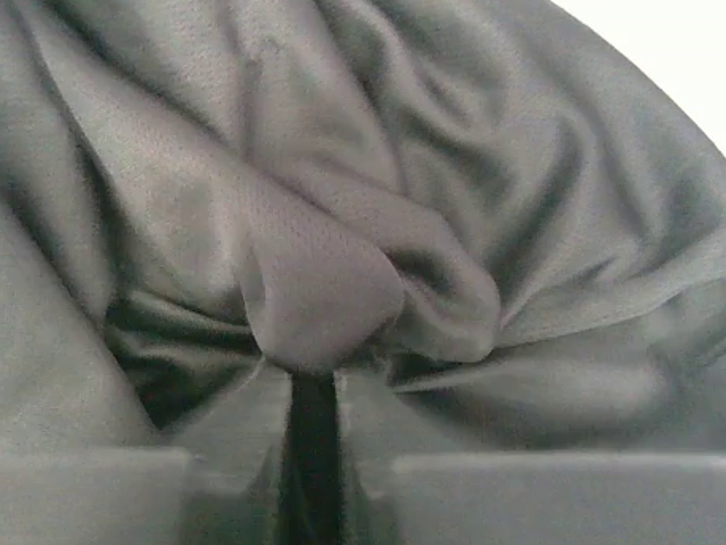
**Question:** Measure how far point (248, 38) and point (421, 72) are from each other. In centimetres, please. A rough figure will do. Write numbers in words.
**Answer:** four centimetres

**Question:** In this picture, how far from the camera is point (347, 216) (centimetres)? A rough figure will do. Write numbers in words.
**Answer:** thirteen centimetres

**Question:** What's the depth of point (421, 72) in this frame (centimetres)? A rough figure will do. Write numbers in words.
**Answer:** thirteen centimetres

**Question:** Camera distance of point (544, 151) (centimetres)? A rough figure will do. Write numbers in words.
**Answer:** thirteen centimetres

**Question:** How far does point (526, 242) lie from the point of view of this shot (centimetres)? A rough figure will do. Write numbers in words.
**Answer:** fourteen centimetres

